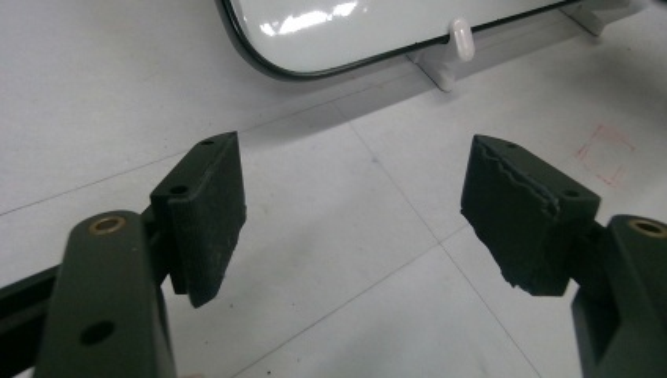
Quick one: depth of the bare worktop at <95, 95>? Measure in centimeters. Use a full sentence.
The picture puts the bare worktop at <95, 95> at a depth of 16.0 cm.
Distance of point <441, 101> from the lens? Measure in centimeters. Use a full sentence.
Looking through the camera, point <441, 101> is about 20.1 cm away.
Point <126, 70> is how far from the camera? Measure in centimeters. Use a full sentence.
The camera's distance to point <126, 70> comes out to 17.1 cm.
How far off is point <250, 306> from whoever took this picture? Measure in centimeters. Use a full sentence.
The depth of point <250, 306> is 12.7 cm.
Is point <198, 24> at less than 8 cm from the camera? Reply YES or NO.
NO
Point <556, 279> — depth? Measure in centimeters. Use a full sentence.
The picture puts point <556, 279> at a depth of 8.0 cm.
Range to point <463, 174>? Measure in centimeters. Use a full sentence.
From the lens, point <463, 174> is about 17.7 cm away.
If you stretched a string from the bare worktop at <95, 95> straight to point <126, 70>, how long would it be? Measure in centimeters. Tell me briefly.
Straight-line distance, the bare worktop at <95, 95> to point <126, 70>: 2.1 cm.
